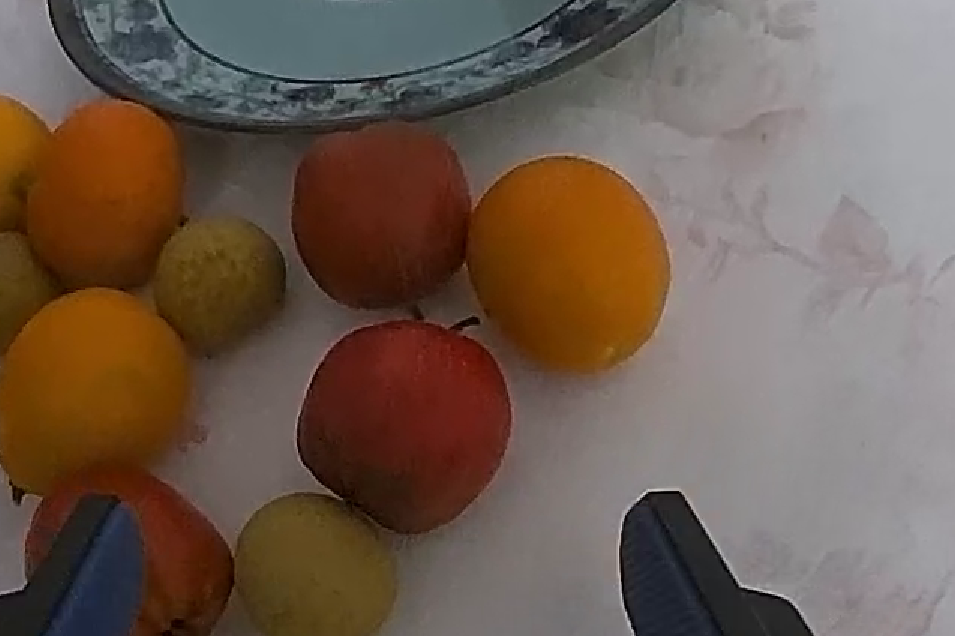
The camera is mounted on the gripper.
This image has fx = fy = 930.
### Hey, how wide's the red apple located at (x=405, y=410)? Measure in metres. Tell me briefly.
Somewhere near 0.030 meters.

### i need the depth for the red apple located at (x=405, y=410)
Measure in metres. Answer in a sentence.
It's about 0.128 meters away.

